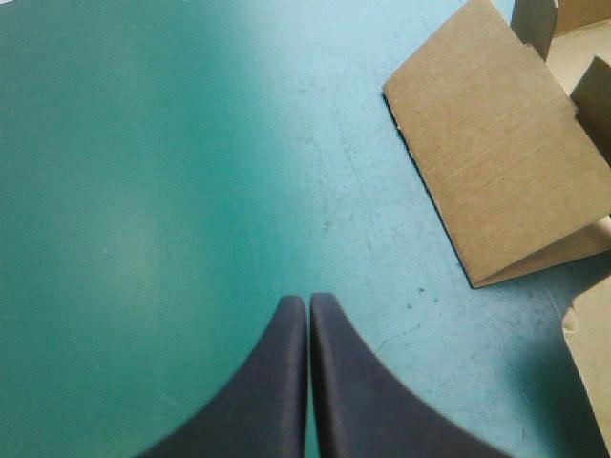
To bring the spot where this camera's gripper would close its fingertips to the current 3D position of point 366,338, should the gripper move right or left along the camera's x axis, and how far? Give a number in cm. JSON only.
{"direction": "right", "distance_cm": 3.7}

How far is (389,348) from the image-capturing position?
0.281 metres

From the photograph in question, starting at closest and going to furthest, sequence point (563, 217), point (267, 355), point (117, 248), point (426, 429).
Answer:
point (426, 429) < point (267, 355) < point (563, 217) < point (117, 248)

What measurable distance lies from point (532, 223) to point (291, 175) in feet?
0.538

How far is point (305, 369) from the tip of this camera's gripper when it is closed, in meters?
0.021

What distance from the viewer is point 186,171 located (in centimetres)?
36.4

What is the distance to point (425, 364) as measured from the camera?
274 millimetres

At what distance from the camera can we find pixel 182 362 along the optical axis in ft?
0.960

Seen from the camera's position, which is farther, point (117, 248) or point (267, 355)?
point (117, 248)

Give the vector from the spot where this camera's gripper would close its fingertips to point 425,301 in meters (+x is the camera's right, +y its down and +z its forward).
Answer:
(0.075, 0.028, 0.172)

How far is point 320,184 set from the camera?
34.3cm

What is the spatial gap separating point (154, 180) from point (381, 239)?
17.8cm

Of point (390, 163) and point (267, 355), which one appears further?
point (390, 163)

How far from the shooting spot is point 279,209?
1.106 feet

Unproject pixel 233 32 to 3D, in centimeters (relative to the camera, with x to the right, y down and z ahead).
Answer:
(-6.3, -15.9, 43.6)

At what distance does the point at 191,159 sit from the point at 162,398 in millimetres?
173

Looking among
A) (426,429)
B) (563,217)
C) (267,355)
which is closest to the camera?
(426,429)

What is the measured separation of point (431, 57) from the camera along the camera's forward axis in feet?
1.114

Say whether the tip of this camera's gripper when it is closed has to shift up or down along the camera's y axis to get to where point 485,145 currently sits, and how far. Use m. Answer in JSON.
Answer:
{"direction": "up", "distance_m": 0.068}

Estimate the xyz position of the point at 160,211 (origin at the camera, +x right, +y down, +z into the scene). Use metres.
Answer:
(-0.104, 0.004, 0.349)

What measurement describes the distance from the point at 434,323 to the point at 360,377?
0.727 feet

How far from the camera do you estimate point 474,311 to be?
0.285 meters

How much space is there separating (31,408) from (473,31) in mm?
367

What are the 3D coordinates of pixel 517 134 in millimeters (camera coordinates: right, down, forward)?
(125, -41, 275)

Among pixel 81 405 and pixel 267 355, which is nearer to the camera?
pixel 267 355

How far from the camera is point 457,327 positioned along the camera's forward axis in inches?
11.10

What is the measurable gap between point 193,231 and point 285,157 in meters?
0.088
